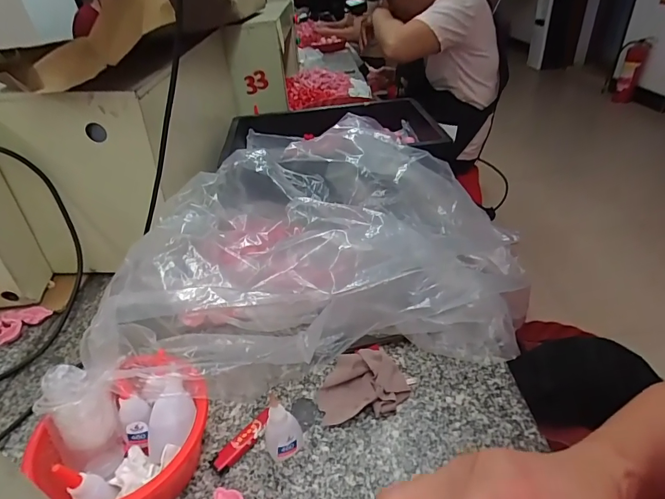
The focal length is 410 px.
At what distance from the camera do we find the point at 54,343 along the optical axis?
55.2 cm

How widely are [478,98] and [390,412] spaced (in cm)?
108.9

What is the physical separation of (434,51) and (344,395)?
97.9 cm

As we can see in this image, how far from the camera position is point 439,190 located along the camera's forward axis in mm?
634

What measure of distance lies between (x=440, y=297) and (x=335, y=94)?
3.612 ft

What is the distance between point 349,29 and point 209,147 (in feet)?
4.643

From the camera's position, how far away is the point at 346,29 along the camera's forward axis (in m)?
2.126

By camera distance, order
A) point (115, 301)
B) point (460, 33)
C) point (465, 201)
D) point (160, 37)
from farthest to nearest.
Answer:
1. point (460, 33)
2. point (465, 201)
3. point (160, 37)
4. point (115, 301)

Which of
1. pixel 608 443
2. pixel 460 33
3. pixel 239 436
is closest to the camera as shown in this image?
pixel 608 443

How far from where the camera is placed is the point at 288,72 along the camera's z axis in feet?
4.825

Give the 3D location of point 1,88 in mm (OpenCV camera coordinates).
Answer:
(-401, -195, 496)

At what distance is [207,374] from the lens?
36.7 cm

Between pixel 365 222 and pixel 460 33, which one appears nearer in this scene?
pixel 365 222

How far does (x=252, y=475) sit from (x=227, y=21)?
2.940 ft

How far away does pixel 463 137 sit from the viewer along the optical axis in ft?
4.055

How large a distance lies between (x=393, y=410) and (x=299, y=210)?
0.246 meters

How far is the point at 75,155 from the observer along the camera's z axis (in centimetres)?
54.6

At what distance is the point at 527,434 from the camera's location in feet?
1.302

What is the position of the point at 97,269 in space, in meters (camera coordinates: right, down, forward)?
(-0.379, 0.032, 0.659)

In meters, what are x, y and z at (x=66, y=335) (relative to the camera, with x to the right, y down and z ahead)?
(-0.365, 0.118, 0.562)

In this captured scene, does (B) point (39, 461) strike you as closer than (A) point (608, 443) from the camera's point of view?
No

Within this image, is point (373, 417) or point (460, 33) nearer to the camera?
point (373, 417)

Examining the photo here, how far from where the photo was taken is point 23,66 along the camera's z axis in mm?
495
